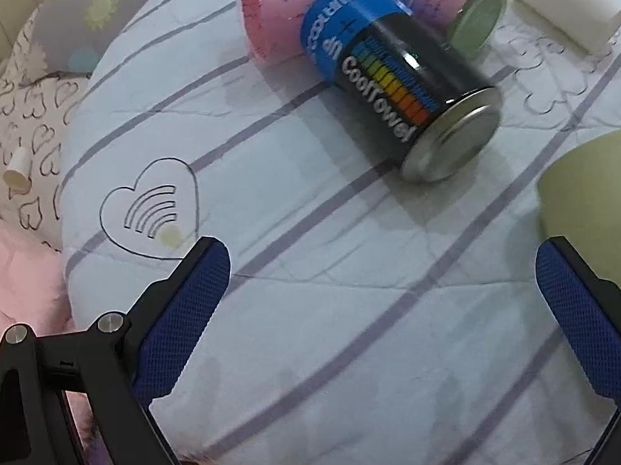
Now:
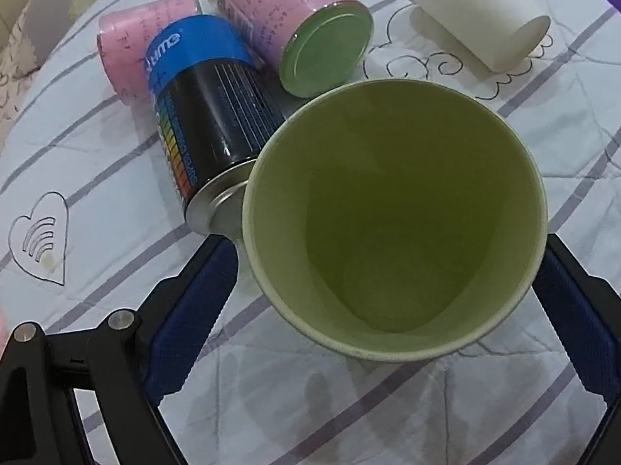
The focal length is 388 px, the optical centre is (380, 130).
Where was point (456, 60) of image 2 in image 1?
[558, 43]
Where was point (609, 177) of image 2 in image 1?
out of view
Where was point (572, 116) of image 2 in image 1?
out of view
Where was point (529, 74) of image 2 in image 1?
[611, 55]
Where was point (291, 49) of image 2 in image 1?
[462, 14]
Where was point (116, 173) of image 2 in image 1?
[259, 134]
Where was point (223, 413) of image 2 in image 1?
[443, 363]
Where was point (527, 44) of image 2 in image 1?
[612, 30]
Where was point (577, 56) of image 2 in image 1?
out of view
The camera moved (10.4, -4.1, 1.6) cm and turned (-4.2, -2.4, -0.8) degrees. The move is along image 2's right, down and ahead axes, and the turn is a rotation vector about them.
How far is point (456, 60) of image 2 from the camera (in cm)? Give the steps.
Same point in image 1: (558, 43)
Lens distortion: too large to triangulate
Depth: about 25.3 cm
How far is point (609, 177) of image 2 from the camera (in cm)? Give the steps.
Same point in image 1: out of view, so can't triangulate
Depth: about 20.2 cm
